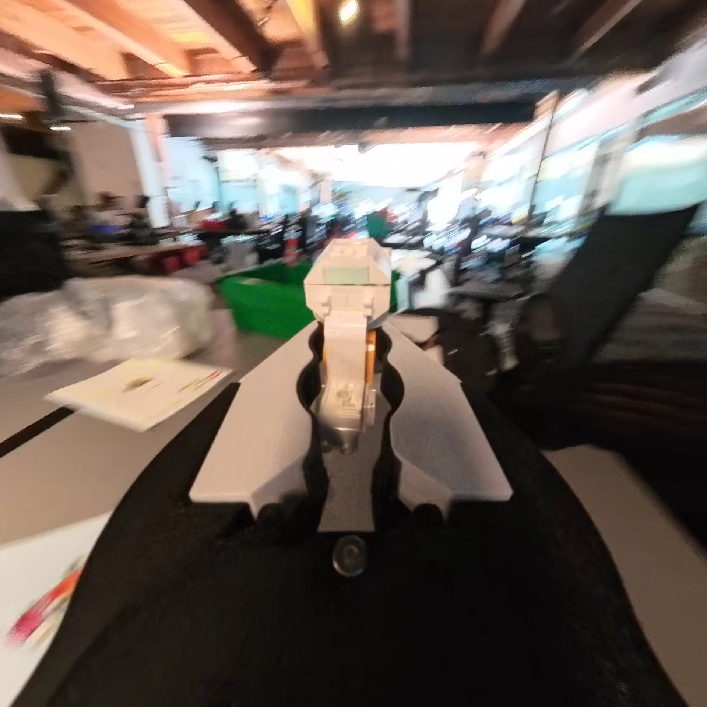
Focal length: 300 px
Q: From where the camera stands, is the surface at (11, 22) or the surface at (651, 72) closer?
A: surface at (11, 22)
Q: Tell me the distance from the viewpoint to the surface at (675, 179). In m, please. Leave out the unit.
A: 4.05
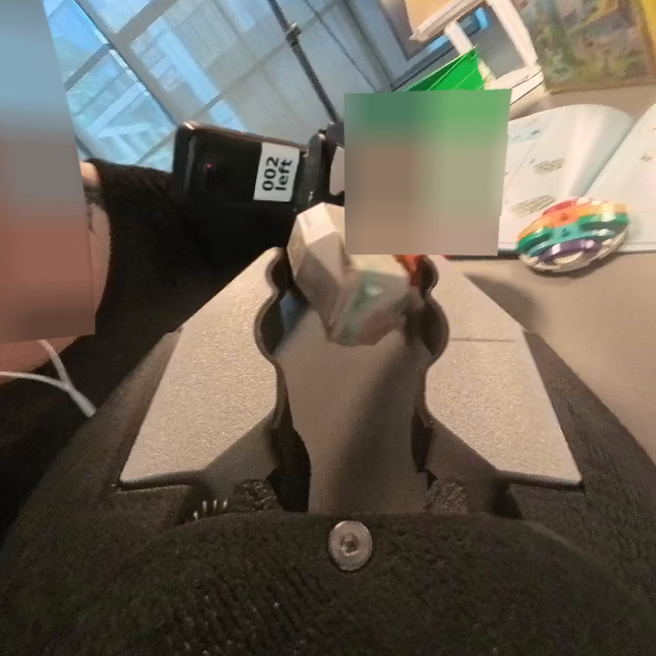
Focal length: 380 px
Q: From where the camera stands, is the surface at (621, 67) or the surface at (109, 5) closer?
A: surface at (621, 67)
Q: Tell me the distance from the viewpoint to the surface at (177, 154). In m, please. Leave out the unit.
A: 0.22
